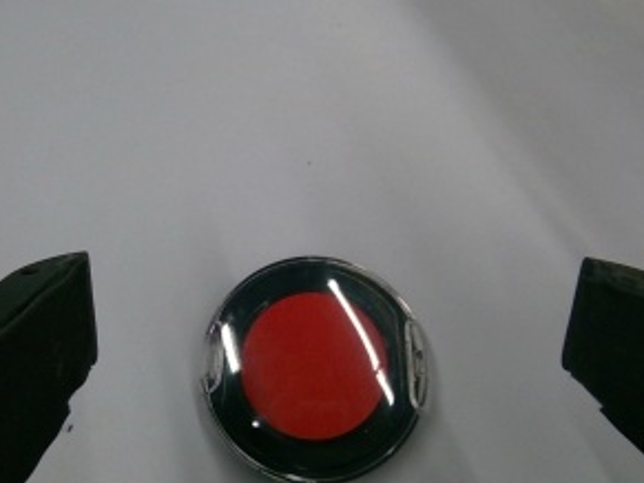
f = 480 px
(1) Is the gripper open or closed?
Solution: The gripper is open.
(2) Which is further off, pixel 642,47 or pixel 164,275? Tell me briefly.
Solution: Pixel 642,47 is the more distant one.
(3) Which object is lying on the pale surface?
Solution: A round black item with a red centre
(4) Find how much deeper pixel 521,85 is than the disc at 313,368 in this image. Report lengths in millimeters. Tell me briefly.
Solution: 58 millimeters behind.
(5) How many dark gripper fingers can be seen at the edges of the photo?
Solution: Two gripper fingers can be seen.
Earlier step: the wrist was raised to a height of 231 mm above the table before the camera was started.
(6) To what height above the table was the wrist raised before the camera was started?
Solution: The wrist was raised to 231 mm above the table.
